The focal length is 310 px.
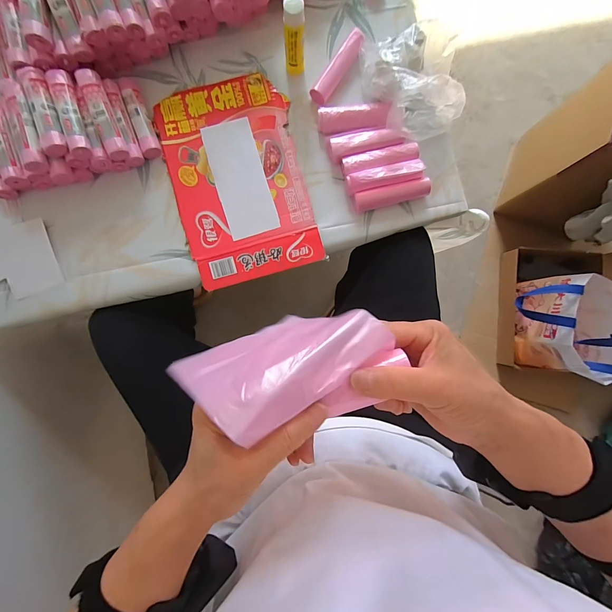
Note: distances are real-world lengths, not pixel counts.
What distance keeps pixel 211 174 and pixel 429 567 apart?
0.524m

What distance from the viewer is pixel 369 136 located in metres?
0.469

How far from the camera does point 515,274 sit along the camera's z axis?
2.850ft

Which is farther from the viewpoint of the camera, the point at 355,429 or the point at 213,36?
the point at 213,36

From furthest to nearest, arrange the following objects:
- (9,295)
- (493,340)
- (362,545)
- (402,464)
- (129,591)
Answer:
(493,340), (9,295), (402,464), (362,545), (129,591)

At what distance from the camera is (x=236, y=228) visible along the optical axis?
1.586 ft

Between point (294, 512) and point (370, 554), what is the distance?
71mm

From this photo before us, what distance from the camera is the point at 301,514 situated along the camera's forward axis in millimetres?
257

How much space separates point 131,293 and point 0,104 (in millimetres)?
303

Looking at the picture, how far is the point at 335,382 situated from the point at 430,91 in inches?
16.36

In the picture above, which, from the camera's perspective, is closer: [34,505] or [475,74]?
[34,505]

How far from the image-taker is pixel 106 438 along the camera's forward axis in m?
0.682

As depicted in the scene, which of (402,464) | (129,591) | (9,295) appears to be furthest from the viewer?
(9,295)

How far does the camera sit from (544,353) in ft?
2.592

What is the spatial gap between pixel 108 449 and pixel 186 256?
0.506 m

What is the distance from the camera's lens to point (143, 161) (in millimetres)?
467

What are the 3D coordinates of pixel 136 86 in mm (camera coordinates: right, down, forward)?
(-258, -334, 468)

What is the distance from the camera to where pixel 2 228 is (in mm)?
449

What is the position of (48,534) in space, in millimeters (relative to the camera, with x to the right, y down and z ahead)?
(-414, 367, 495)

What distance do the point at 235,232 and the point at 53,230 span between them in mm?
270

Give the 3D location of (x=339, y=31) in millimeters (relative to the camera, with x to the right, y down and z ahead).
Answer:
(54, -444, 498)

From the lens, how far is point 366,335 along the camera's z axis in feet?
0.680

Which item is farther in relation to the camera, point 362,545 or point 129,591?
point 362,545
